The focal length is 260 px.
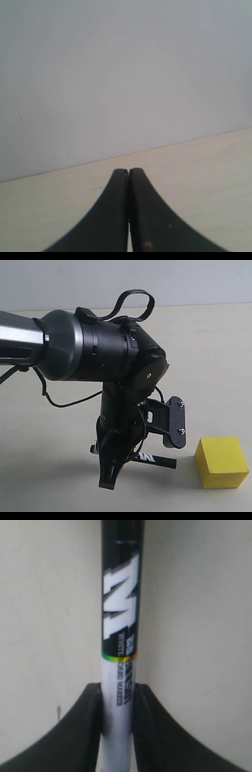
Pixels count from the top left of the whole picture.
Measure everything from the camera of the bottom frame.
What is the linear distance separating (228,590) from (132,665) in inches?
2.60

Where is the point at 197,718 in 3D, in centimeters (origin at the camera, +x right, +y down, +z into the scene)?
(4.6, 4.7, 17.3)

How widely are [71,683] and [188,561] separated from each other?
0.095 m

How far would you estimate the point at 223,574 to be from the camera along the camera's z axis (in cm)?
12.4

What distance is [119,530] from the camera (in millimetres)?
76

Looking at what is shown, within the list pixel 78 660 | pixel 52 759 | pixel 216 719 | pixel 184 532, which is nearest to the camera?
pixel 52 759

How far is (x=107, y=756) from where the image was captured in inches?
4.42

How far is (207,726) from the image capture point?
177 mm

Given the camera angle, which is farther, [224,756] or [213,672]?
[224,756]

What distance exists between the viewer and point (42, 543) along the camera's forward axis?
0.376 feet

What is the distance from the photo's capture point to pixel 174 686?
159 millimetres

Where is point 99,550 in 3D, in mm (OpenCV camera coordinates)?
(-12, -44, 117)

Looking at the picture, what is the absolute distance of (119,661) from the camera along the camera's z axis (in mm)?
96

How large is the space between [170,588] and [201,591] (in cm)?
1.5

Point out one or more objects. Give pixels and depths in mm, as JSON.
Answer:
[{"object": "marker", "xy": [119, 641], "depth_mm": 92}]

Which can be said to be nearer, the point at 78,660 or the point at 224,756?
the point at 78,660

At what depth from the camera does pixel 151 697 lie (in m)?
0.103

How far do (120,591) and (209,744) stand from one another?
146 millimetres
